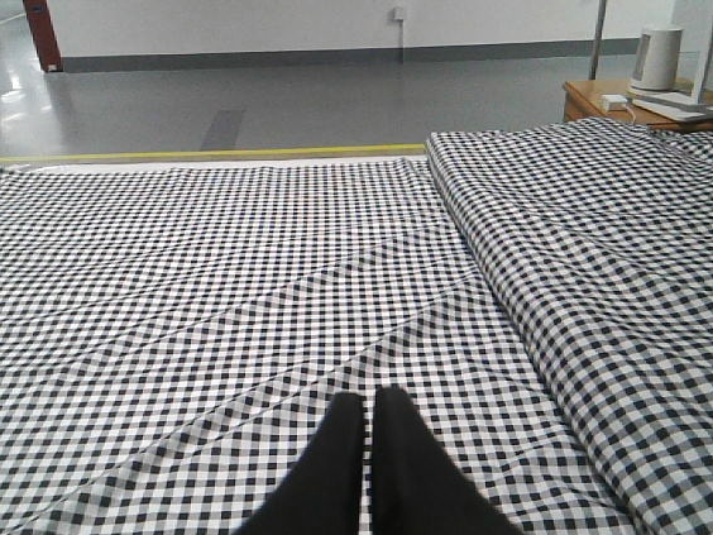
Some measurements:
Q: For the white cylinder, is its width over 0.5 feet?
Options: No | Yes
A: No
